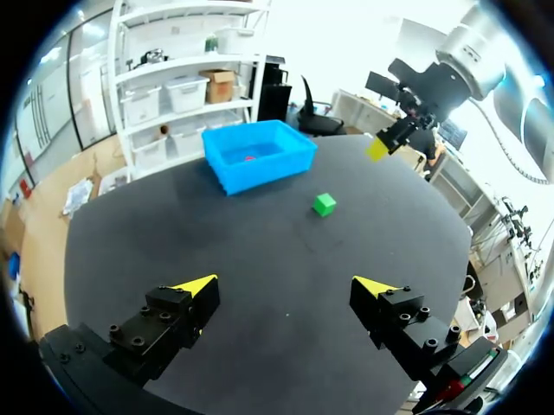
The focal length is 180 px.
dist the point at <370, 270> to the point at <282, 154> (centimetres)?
28.1 cm
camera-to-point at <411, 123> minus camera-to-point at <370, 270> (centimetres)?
-12.9 cm
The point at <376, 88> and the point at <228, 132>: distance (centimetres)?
299.9 cm
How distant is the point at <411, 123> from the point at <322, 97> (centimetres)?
256.0 cm
